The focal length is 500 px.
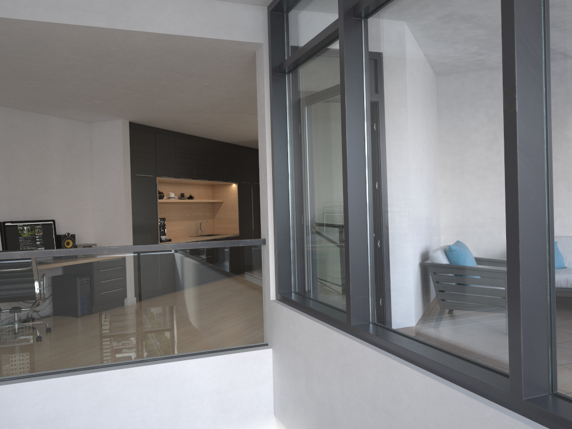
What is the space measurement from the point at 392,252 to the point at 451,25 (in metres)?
1.16

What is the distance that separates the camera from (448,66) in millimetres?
2222

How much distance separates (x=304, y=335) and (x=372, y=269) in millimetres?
848

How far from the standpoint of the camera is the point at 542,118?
1763mm

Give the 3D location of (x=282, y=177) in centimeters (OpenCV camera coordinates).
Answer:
(-3, -30, 404)

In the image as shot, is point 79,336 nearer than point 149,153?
Yes

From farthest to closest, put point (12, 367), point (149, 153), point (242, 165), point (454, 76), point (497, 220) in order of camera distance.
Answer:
point (242, 165), point (149, 153), point (12, 367), point (454, 76), point (497, 220)

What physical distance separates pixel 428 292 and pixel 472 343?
0.34m

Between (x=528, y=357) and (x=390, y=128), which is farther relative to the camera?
(x=390, y=128)

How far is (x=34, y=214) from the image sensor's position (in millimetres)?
6487

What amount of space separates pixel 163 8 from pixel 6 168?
361 centimetres

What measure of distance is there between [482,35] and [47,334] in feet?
11.0

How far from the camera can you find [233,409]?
3958 mm

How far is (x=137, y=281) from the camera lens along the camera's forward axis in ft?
12.4

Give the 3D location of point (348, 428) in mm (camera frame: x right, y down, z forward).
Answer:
(363, 1234, 2861)

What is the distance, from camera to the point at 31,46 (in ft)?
13.0

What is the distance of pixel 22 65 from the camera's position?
4443 millimetres

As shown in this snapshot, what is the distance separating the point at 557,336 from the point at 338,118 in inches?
75.6

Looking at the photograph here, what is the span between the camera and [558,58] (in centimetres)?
170

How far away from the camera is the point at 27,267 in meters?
3.51

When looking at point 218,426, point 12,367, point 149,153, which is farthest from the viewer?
point 149,153

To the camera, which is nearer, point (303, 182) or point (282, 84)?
point (303, 182)

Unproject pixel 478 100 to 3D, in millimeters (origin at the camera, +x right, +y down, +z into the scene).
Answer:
(801, -474, 2055)
